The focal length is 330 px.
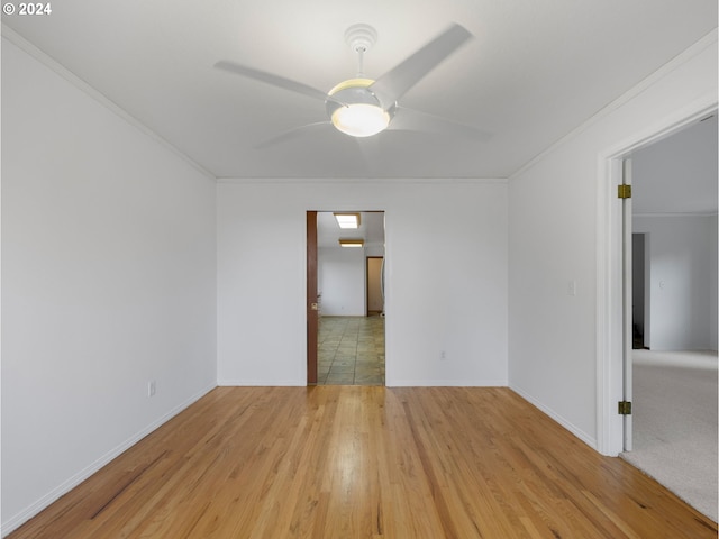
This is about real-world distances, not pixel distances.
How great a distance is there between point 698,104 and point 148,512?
11.8ft

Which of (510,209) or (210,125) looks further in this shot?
(510,209)

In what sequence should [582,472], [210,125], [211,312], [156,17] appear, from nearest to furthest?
1. [156,17]
2. [582,472]
3. [210,125]
4. [211,312]

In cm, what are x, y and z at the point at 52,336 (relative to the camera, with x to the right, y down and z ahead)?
(-170, 37, 180)

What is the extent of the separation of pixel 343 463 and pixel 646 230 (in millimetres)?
6884

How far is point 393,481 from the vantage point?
2025mm

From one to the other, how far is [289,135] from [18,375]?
2020 millimetres

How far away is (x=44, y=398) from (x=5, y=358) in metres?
0.33

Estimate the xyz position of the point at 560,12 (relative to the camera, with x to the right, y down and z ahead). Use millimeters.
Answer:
(884, -1131, 1438)

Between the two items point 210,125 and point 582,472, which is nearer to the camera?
point 582,472

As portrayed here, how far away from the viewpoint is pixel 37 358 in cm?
172

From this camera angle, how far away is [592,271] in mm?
2455

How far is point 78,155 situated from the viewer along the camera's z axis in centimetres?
199

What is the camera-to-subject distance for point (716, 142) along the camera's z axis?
283 centimetres

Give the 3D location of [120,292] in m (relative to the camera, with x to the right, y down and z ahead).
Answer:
(-1.70, 0.16, 2.32)

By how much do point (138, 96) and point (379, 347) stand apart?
5051mm

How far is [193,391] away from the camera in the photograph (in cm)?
332

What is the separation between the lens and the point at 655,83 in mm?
1890

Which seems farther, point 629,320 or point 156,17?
point 629,320

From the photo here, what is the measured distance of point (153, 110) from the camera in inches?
90.7

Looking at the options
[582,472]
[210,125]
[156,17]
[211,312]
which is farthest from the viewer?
[211,312]

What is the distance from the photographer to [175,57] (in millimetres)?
1730

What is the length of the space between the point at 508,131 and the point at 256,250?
2853 millimetres
